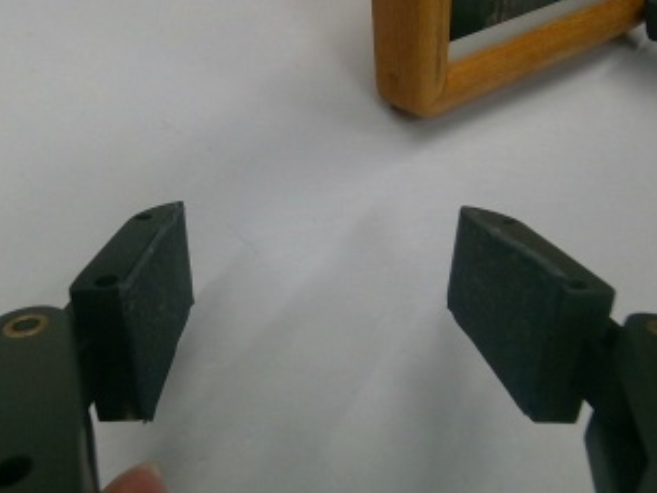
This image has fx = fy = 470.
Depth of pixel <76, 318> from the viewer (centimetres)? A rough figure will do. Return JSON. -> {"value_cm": 7}
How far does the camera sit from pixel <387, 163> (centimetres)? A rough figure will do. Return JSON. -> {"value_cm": 15}
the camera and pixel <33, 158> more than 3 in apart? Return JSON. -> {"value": true}
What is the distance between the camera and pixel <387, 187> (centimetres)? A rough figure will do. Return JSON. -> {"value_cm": 14}
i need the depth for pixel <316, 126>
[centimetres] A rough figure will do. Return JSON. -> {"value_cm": 15}
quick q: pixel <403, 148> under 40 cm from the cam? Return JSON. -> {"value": true}
